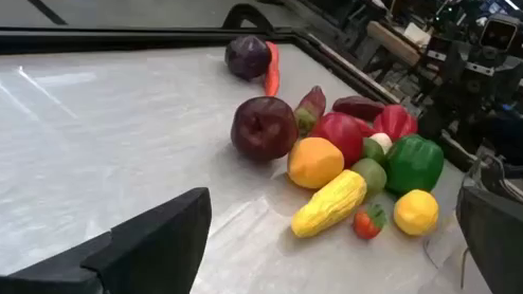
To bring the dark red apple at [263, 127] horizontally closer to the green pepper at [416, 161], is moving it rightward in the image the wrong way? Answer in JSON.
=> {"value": "no"}
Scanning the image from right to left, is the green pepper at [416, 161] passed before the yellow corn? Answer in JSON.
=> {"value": "yes"}
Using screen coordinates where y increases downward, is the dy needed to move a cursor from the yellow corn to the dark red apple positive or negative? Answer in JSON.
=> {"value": "negative"}
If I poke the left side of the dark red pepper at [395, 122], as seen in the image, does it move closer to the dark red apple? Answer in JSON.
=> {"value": "no"}
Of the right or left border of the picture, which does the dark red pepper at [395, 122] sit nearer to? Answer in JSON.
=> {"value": "right"}
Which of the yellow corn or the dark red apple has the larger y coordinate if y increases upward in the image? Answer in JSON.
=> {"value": "the dark red apple"}
